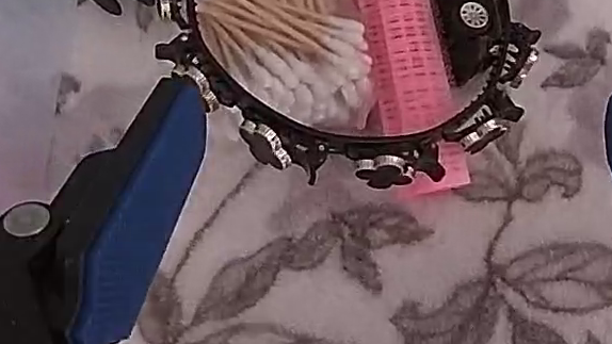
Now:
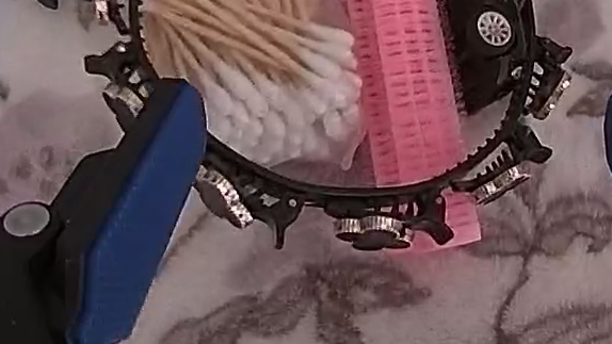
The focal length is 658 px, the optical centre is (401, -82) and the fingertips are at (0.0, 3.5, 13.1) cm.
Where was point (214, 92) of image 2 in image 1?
[256, 70]
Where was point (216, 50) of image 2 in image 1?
[256, 39]
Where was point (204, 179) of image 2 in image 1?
[253, 133]
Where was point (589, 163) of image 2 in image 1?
[560, 125]
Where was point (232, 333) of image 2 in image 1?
[273, 268]
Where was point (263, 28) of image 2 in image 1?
[292, 21]
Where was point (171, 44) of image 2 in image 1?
[218, 36]
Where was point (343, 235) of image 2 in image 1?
[361, 173]
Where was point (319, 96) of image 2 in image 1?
[338, 71]
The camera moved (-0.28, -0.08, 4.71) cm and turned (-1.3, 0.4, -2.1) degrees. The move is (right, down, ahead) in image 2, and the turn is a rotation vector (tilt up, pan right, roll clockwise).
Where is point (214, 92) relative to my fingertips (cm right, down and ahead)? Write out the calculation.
In image 1: (256, 70)
Lens distortion: large, but it mostly cancels out here
Corrected for the turn = (256, 70) rotated by (1.3, -0.4, 2.1) degrees = (247, 49)
Disparity in y = 49 - 92 = -43 px
Pixels from centre = 49 - (-82) = 131 px
Depth = (focal length · move down - pixels from centre · move ahead) / disparity = (658 · (-0.08) - 131 · 4.71) / (-43) = (-52.64 - 617.01) / (-43) = -669.65 / (-43) = 15.6 cm
Right of the camera ≈ -4.7 cm
Down from the camera ≈ 4.4 cm
From the fingertips = (right, down, depth) - fingertips = (-4.7, 4.4, 15.6) - (0.0, 3.5, 13.1) = (-4.7, 0.9, 2.5) cm
Would closing now pinch that exact spot? no
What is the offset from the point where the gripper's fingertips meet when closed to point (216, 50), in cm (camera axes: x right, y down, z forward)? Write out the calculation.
In image 1: (256, 39)
Lens distortion: small
Corrected for the turn = (256, 39) rotated by (1.3, -0.4, 2.1) degrees = (248, 18)
Disparity in x = 248 - 216 = 32 px
Pixels from centre = 248 - 401 = -153 px
Depth = (focal length · move right - pixels from centre · move ahead) / disparity = (658 · (-0.28) - (-153) · 4.71) / 32 = (-184.24 - (-720.63)) / 32 = 536.39 / 32 = 16.8 cm
Right of the camera ≈ -4.9 cm
Down from the camera ≈ 3.5 cm
From the fingertips = (right, down, depth) - fingertips = (-4.9, 3.5, 16.8) - (0.0, 3.5, 13.1) = (-4.9, 0.0, 3.7) cm
Would closing now pinch that exact spot? no
